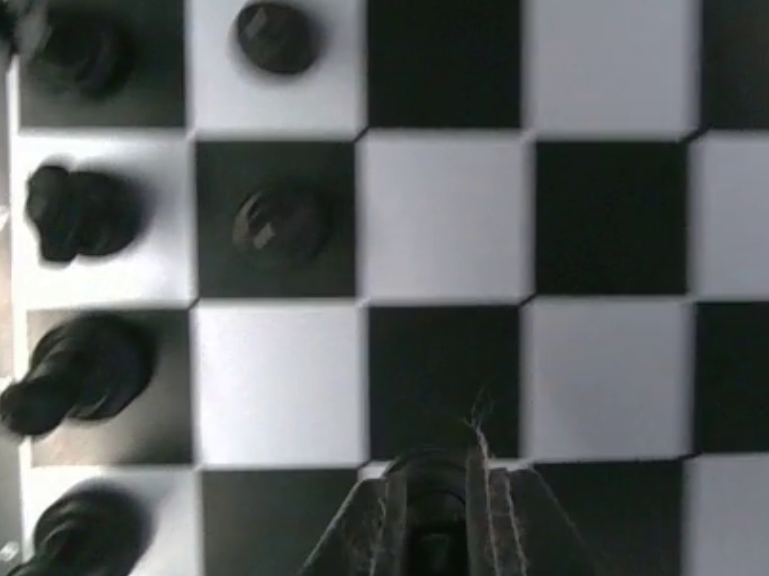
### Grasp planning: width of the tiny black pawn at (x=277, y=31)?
1.5 cm

